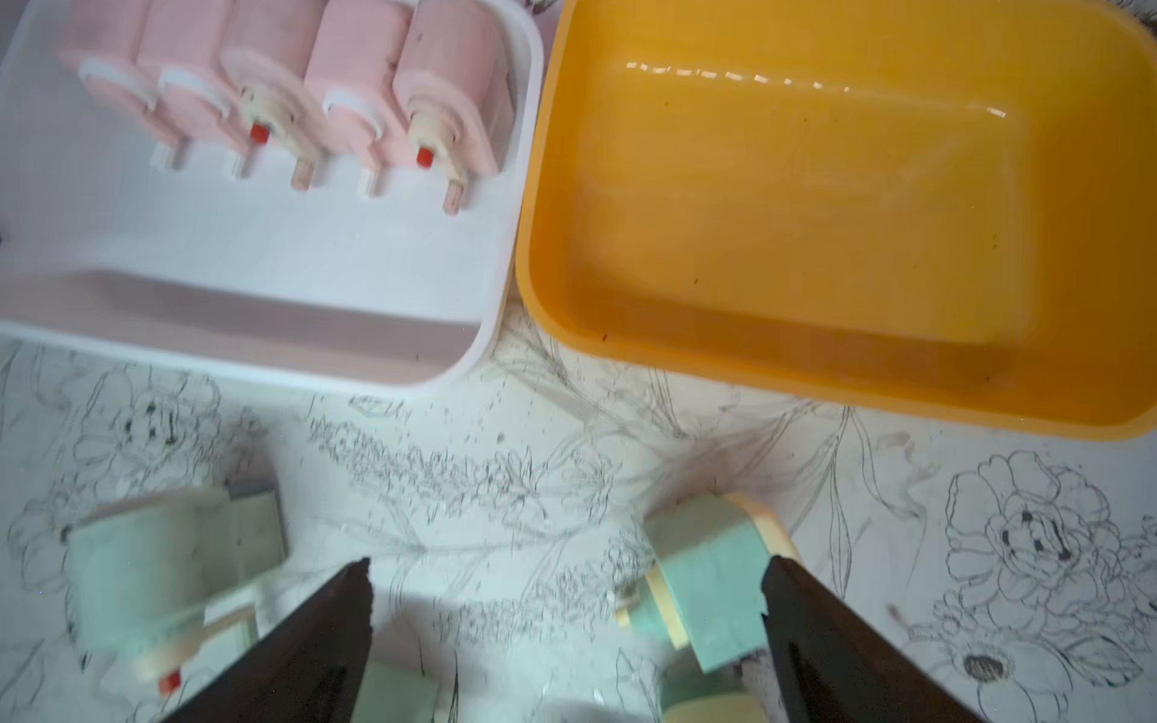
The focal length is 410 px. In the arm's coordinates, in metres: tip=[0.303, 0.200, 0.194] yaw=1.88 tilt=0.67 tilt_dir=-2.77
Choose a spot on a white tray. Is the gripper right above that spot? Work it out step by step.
White tray: pixel (319, 290)
Spot straight below the gripper: (584, 493)
Offset right in the picture ≈ -0.201 m
Offset up in the picture ≈ 0.136 m
Picture right, in the arm's axes = (cos(yaw), sin(yaw)) = (cos(1.88), sin(1.88)) = (-0.304, 0.953)
Picture up, in the arm's axes = (-sin(yaw), cos(yaw)) = (-0.953, -0.304)
Move = offset right · picture right + offset up · picture up = -0.201 · (-0.304, 0.953) + 0.136 · (-0.953, -0.304) = (-0.069, -0.233) m
Target = tip + move = (0.303, 0.200) + (-0.069, -0.233) = (0.234, -0.033) m
Length of the move = √((-0.069)² + (-0.233)²) = 0.243 m
Lined up (within 0.02 m)? 0.243 ≥ 0.02, so no
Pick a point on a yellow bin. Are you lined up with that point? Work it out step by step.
Yellow bin: pixel (841, 199)
Spot straight below the gripper: (584, 493)
Offset right in the picture ≈ 0.188 m
Offset up in the picture ≈ 0.196 m
Picture right, in the arm's axes = (cos(yaw), sin(yaw)) = (cos(1.88), sin(1.88)) = (-0.304, 0.953)
Picture up, in the arm's axes = (-sin(yaw), cos(yaw)) = (-0.953, -0.304)
Move = offset right · picture right + offset up · picture up = 0.188 · (-0.304, 0.953) + 0.196 · (-0.953, -0.304) = (-0.244, 0.120) m
Target = tip + move = (0.303, 0.200) + (-0.244, 0.120) = (0.059, 0.320) m
Length of the move = √((-0.244)² + 0.120²) = 0.272 m
Lined up (within 0.02 m)? 0.272 ≥ 0.02, so no
